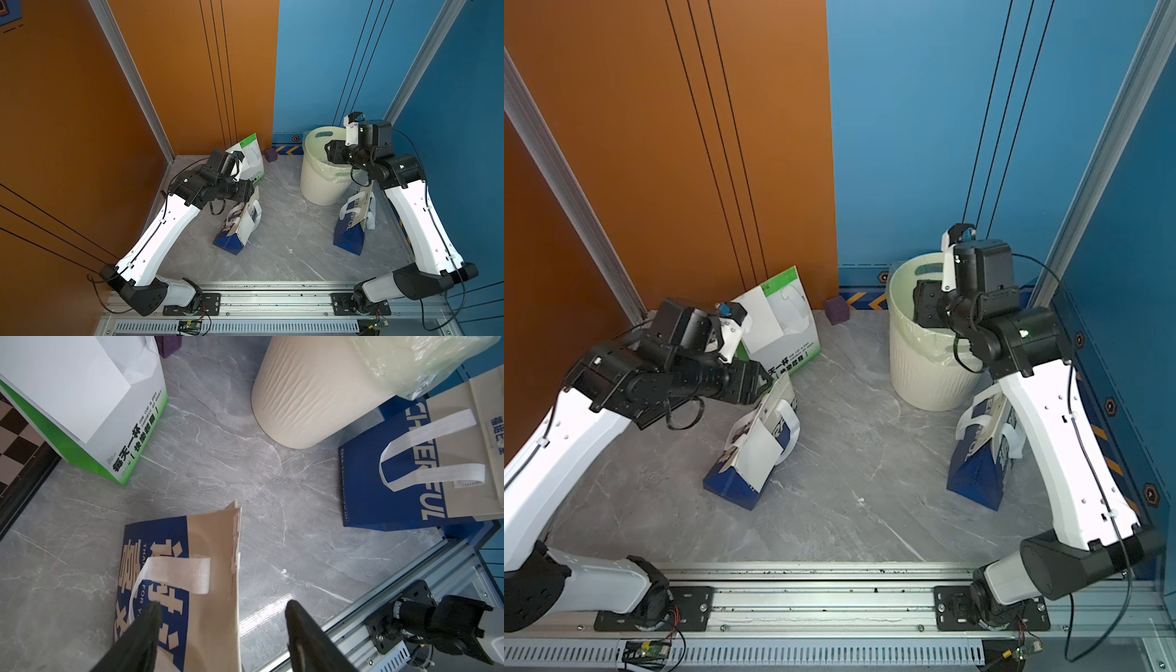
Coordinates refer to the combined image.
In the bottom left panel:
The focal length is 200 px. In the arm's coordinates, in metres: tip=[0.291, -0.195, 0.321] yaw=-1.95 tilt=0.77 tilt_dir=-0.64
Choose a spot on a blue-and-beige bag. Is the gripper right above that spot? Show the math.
Blue-and-beige bag: at (161, 538)
Going straight down, the gripper lands at: (203, 588)
Gap right in the image: about -0.039 m
Gap up in the image: about 0.041 m
Image right, in the arm's axes = (cos(yaw), sin(yaw)) = (cos(-1.95), sin(-1.95)) = (-0.370, -0.929)
Image up, in the arm's axes = (-sin(yaw), cos(yaw)) = (0.929, -0.370)
Move = gap right * image right + gap up * image up = -0.039 * (-0.370, -0.929) + 0.041 * (0.929, -0.370) = (0.053, 0.021) m
New position = tip + move = (0.291, -0.195) + (0.053, 0.021) = (0.344, -0.174) m
Length of the move = sqrt(0.053^2 + 0.021^2) = 0.057 m
Lined up (within 0.02 m)? 0.057 >= 0.02, so no
